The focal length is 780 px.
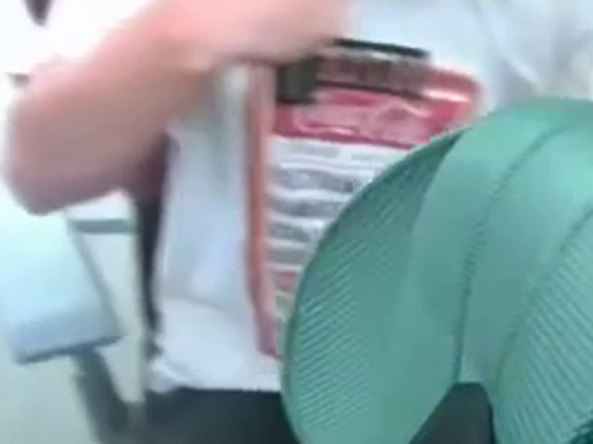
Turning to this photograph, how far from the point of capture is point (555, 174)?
0.111 metres

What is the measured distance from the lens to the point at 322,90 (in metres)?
0.647

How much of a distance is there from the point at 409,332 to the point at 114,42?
486 mm

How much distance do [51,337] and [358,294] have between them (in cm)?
64.7

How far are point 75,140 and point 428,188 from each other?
51.4cm

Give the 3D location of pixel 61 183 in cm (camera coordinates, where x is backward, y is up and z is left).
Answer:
(-66.5, 2.9, 18.1)

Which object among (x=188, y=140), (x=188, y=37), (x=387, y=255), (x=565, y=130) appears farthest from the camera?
(x=188, y=140)

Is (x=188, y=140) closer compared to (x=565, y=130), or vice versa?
(x=565, y=130)

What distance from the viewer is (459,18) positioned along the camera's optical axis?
626mm

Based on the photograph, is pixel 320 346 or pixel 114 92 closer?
pixel 320 346

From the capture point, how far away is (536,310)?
9.4 cm

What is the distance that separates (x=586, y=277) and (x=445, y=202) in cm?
5.5

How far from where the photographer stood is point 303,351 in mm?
172

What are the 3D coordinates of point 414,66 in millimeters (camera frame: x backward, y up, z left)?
(-625, 124, -95)

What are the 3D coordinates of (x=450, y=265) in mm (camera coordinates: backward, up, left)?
(-132, -7, -26)

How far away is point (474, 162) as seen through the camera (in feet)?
0.455

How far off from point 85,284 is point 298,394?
2.183ft

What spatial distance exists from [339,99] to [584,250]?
56.4cm

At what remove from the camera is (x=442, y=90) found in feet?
2.062

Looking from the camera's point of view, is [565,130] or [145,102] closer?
[565,130]

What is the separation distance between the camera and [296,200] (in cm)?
69.4

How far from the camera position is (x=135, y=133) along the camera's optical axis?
60.7 cm

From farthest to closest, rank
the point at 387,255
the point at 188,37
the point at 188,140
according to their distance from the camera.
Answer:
the point at 188,140 → the point at 188,37 → the point at 387,255
